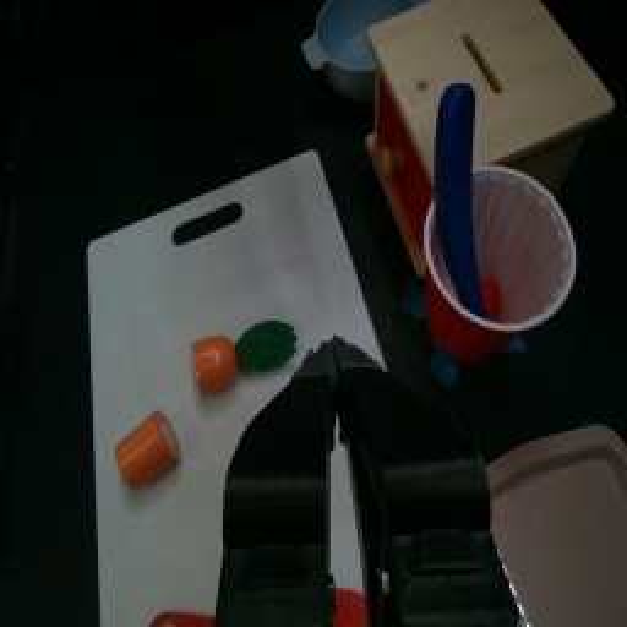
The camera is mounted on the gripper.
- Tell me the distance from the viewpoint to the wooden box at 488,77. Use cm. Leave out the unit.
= 32.4
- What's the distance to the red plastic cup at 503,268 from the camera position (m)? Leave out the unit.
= 0.322
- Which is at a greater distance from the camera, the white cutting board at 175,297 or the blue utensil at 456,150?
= white cutting board
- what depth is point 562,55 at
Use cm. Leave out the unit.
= 31.7
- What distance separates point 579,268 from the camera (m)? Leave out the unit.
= 0.369
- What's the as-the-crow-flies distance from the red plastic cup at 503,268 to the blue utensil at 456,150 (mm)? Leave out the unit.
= 109
